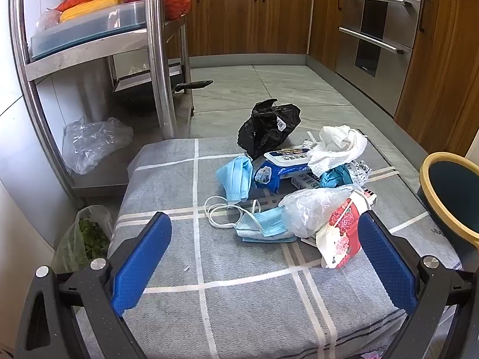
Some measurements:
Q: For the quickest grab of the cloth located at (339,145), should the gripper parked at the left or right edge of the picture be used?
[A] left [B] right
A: [B]
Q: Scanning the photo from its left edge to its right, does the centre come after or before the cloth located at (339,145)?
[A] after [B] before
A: [B]
